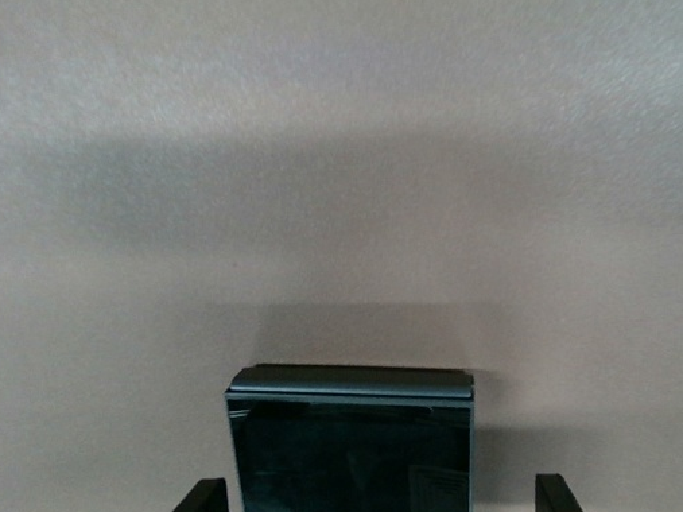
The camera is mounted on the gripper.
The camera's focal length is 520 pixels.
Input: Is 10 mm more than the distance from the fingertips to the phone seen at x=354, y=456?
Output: No.
